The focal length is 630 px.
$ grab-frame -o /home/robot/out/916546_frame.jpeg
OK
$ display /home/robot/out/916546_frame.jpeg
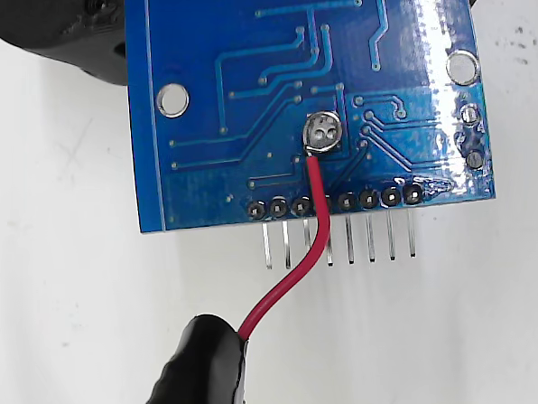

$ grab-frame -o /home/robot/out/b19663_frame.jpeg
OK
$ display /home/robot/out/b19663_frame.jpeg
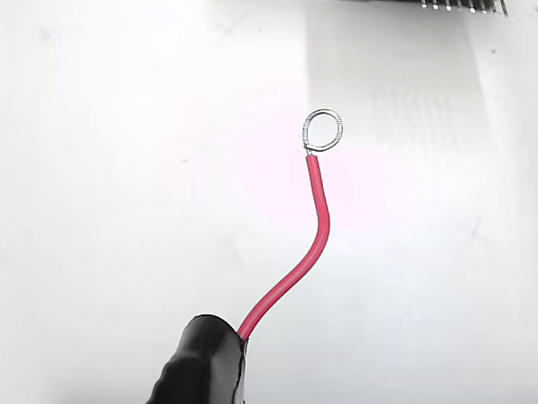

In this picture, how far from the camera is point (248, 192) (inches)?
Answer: 10.9 in
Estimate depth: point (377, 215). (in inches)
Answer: 10.7 in
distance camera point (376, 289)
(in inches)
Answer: 10.1 in
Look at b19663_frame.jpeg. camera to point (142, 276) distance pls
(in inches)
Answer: 10.3 in
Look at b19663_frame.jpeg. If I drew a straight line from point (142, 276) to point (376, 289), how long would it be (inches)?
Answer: 3.9 in
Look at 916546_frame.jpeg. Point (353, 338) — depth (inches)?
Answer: 8.9 in
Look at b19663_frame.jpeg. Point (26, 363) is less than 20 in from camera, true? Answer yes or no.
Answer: Yes
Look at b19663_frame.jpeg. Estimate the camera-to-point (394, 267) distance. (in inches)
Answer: 10.3 in
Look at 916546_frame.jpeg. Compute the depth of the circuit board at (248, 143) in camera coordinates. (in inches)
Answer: 5.8 in
